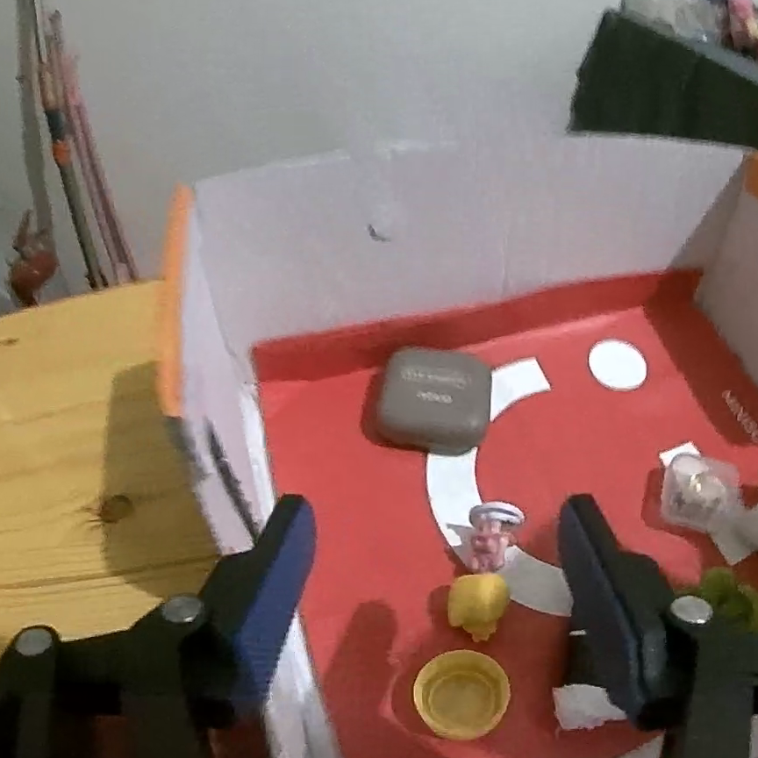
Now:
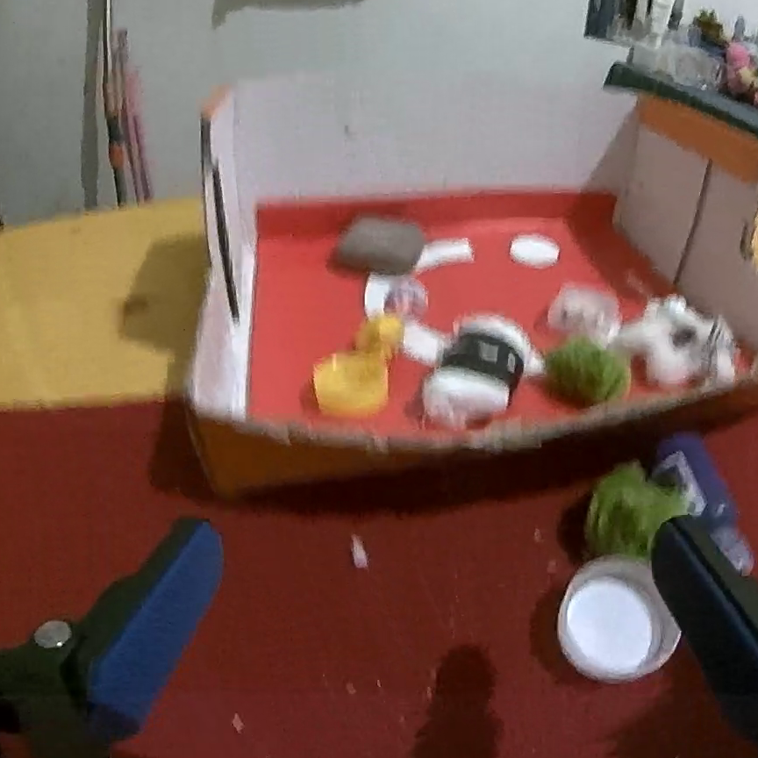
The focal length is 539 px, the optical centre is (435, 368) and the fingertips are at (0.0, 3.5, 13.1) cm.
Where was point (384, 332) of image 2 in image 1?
[488, 602]
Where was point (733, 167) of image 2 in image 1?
out of view
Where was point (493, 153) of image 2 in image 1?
[569, 239]
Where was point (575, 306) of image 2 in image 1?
[690, 487]
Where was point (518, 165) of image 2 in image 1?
[598, 250]
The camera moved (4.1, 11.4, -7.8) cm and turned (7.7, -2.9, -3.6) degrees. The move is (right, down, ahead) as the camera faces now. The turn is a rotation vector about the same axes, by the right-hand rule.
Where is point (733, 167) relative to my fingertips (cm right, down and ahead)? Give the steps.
Same point in image 1: out of view, so can't triangulate
Depth by eye ≈ 24.5 cm
Right of the camera ≈ 16.2 cm
Down from the camera ≈ -10.9 cm
Offset = (right, down, depth) - fingertips = (16.2, -10.9, 24.5) - (0.0, 3.5, 13.1) = (16.2, -14.4, 11.4) cm
Between the fingers? no
